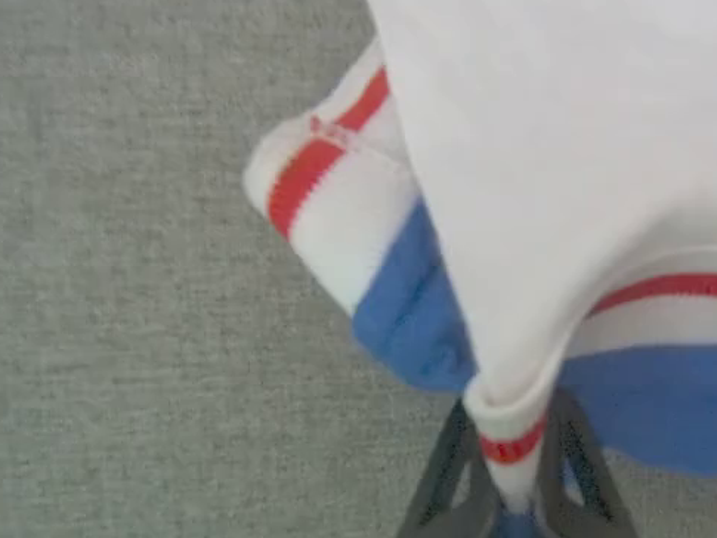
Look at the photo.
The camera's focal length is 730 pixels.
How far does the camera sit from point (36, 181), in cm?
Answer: 13.5 cm
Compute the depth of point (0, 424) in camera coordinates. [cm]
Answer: 13.1 cm
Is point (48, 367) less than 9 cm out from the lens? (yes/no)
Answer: No
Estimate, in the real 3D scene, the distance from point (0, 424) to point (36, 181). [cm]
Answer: 4.0 cm
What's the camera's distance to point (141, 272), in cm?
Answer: 13.4 cm
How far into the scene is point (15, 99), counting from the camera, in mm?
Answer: 137 mm
